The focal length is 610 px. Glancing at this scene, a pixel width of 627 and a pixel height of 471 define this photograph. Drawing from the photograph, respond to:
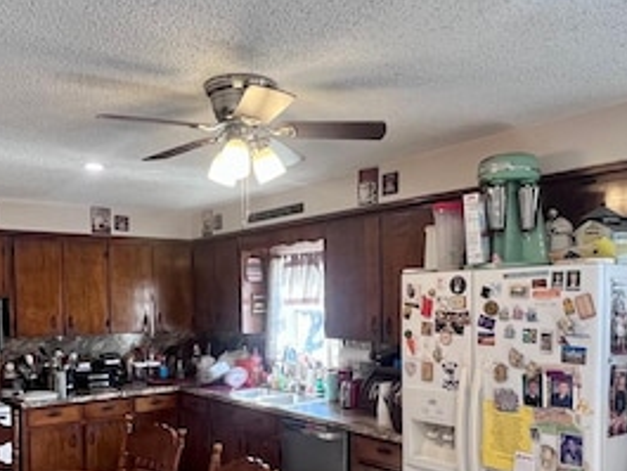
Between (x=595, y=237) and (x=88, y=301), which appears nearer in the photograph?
(x=595, y=237)

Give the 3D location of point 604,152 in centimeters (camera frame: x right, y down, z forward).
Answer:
(123, -32, 282)

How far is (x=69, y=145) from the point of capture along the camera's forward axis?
3.17 m

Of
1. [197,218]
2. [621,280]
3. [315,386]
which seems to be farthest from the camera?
[197,218]

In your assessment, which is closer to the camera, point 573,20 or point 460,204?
point 573,20

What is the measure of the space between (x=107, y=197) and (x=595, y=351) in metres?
3.64

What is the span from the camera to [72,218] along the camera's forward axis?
497 cm

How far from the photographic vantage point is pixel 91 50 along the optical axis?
2.05m

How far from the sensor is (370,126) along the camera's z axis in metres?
2.28

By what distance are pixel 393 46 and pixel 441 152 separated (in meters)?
1.48

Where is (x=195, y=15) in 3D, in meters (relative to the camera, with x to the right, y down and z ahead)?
(-0.35, -0.60, 1.84)

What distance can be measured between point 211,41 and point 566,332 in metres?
1.63

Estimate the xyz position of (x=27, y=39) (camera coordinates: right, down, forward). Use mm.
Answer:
(-891, -586, 1948)

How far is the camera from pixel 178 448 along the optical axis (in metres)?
2.43

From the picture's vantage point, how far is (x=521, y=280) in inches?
100

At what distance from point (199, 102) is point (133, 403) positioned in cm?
298

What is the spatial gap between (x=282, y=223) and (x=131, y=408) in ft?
6.21

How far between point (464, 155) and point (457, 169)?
79 mm

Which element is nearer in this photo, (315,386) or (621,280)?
(621,280)

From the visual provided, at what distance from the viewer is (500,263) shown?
2716 millimetres

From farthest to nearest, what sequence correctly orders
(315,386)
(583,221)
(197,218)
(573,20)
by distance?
1. (197,218)
2. (315,386)
3. (583,221)
4. (573,20)

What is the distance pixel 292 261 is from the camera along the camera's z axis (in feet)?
16.3

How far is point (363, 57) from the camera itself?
219 cm
